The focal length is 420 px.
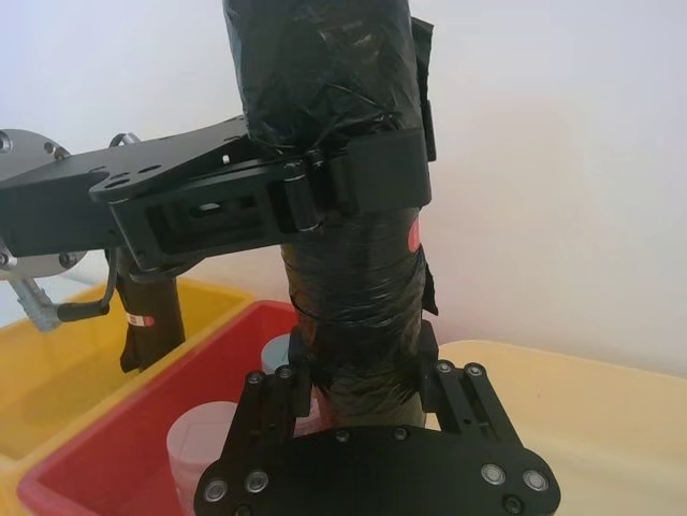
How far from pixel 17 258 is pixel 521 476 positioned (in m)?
0.174

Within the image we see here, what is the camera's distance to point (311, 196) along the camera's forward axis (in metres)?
0.110

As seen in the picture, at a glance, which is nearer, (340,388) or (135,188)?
(135,188)

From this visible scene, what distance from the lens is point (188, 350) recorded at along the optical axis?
340mm

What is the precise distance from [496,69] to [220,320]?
0.304m

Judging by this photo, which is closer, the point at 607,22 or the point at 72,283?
the point at 607,22

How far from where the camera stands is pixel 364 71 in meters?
0.103

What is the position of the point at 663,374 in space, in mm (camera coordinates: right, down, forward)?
(234, 86, 307)

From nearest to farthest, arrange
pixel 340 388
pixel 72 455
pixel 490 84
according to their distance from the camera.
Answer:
pixel 340 388 → pixel 72 455 → pixel 490 84

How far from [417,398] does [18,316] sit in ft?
1.850

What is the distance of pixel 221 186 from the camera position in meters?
0.107

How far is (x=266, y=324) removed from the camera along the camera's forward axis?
41.4 cm

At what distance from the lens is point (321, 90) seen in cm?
10.5

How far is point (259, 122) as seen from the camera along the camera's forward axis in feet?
0.374

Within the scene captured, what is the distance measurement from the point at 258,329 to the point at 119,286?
0.128 metres

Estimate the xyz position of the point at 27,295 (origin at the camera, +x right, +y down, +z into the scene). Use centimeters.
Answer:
(-13.9, 1.6, 18.3)

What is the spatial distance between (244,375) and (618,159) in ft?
1.148

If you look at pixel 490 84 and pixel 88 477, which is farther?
pixel 490 84

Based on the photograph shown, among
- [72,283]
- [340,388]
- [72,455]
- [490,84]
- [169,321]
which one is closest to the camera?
[340,388]

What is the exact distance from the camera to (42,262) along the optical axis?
161mm

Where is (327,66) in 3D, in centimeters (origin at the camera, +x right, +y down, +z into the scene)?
(-0.4, -4.6, 10.2)

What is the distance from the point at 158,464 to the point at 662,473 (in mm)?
364

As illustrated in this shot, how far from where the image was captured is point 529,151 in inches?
11.87
